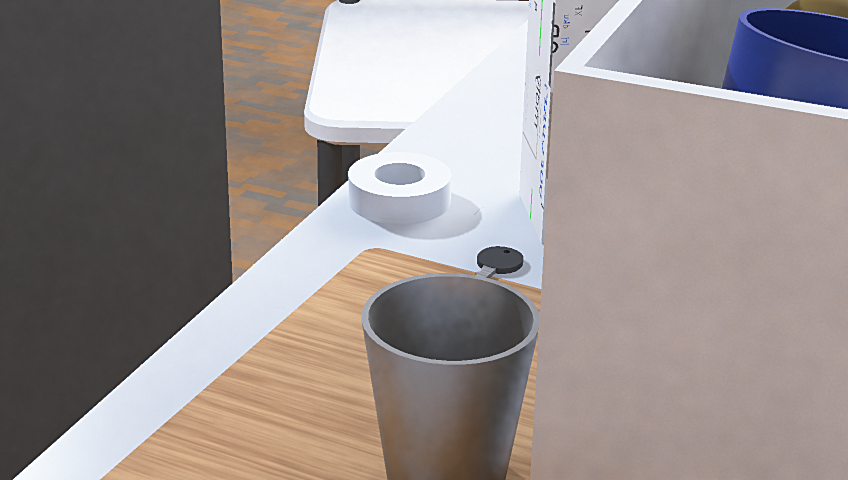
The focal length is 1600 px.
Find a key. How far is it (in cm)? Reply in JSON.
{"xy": [498, 261], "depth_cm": 92.9}
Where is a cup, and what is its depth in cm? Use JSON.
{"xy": [442, 397], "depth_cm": 68.7}
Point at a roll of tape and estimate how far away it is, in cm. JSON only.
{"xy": [399, 188], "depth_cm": 97.8}
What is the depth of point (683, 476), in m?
0.672
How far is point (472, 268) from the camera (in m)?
0.929
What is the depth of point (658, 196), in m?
0.620
